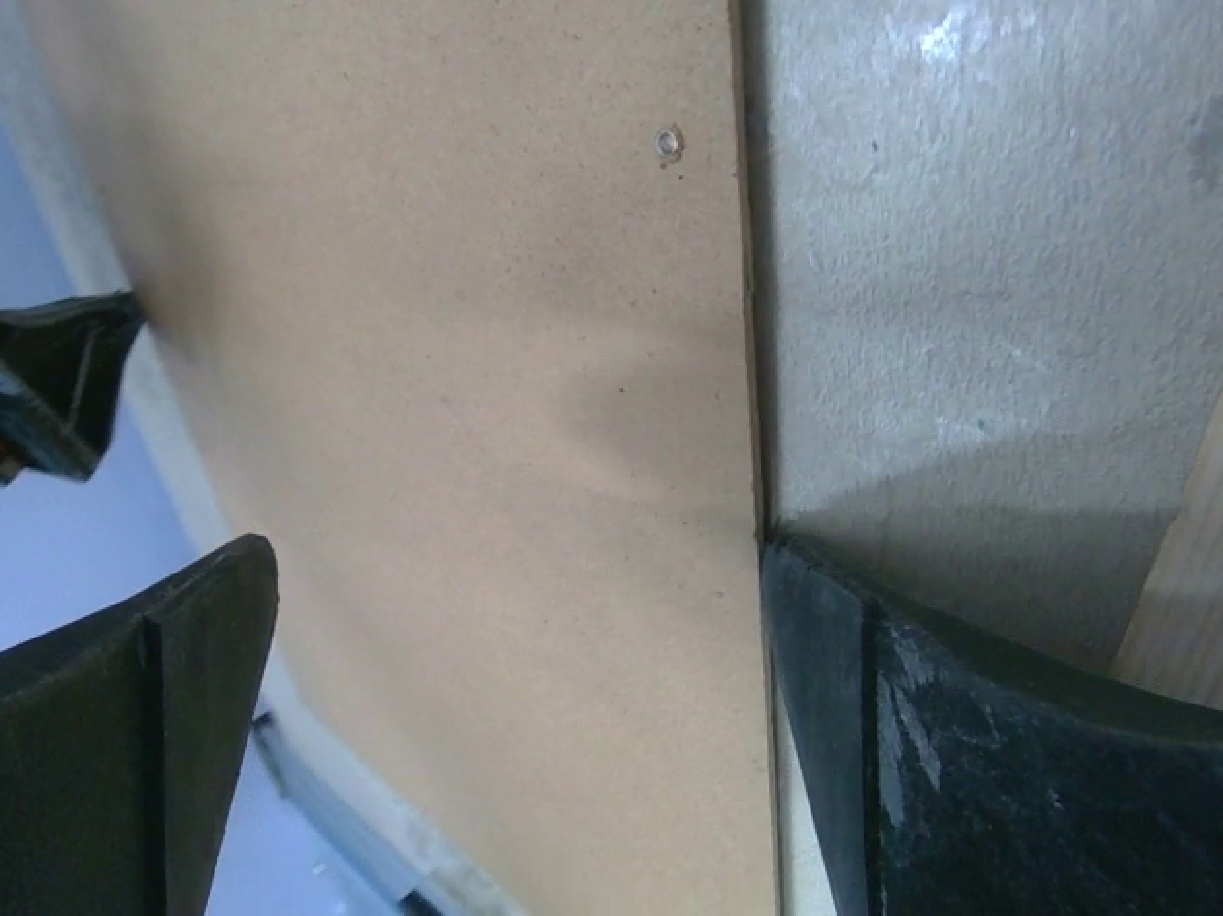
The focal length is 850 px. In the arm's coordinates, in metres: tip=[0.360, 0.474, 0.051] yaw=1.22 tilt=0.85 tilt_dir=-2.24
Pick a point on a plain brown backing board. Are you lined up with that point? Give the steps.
Plain brown backing board: at (435, 264)
Where the gripper would land if it went straight down: (631, 479)
Gap right in the image ≈ -0.059 m
Gap up in the image ≈ 0.025 m
Image right, in the arm's axes = (cos(yaw), sin(yaw)) = (cos(1.22), sin(1.22)) = (0.344, 0.939)
Image up, in the arm's axes = (-sin(yaw), cos(yaw)) = (-0.939, 0.344)
Move = gap right × image right + gap up × image up = -0.059 × (0.344, 0.939) + 0.025 × (-0.939, 0.344) = (-0.044, -0.047) m
New position = tip + move = (0.360, 0.474) + (-0.044, -0.047) = (0.316, 0.427) m
Distance to move = √((-0.044)² + (-0.047)²) = 0.064 m
Lined up (within 0.02 m)? 0.064 ≥ 0.02, so no
